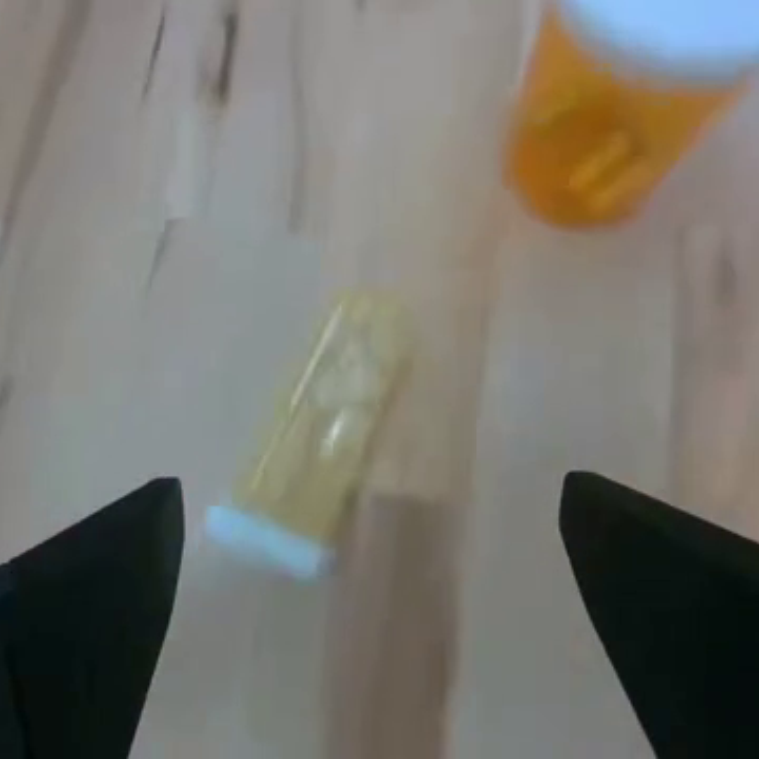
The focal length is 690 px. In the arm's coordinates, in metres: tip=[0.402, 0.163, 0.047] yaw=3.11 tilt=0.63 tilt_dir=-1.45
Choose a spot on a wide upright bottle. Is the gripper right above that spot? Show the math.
Wide upright bottle: pixel (612, 110)
Going straight down, the gripper lands at: (374, 527)
Offset right in the image ≈ 0.048 m
Offset up in the image ≈ 0.074 m
Image right, in the arm's axes = (cos(yaw), sin(yaw)) = (cos(3.11), sin(3.11)) = (-1.000, 0.032)
Image up, in the arm's axes = (-sin(yaw), cos(yaw)) = (-0.032, -1.000)
Move = offset right * image right + offset up * image up = 0.048 * (-1.000, 0.032) + 0.074 * (-0.032, -1.000) = (-0.050, -0.072) m
New position = tip + move = (0.402, 0.163) + (-0.050, -0.072) = (0.352, 0.091) m
Distance to move = sqrt((-0.050)^2 + (-0.072)^2) = 0.088 m
Lined up (within 0.02 m)? 0.088 >= 0.02, so no
